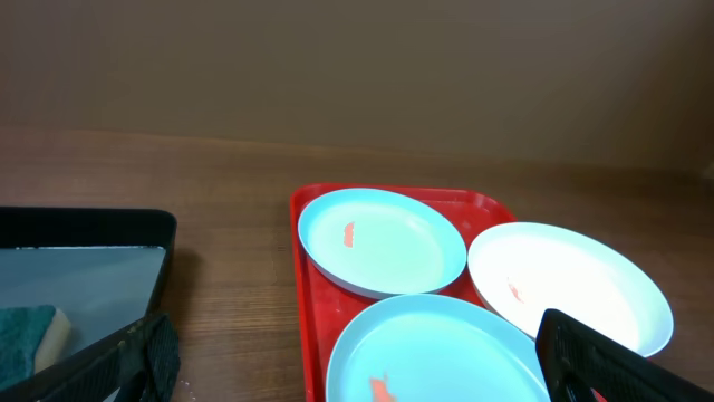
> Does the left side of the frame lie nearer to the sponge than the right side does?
yes
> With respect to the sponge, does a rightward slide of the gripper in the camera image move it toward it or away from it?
away from it
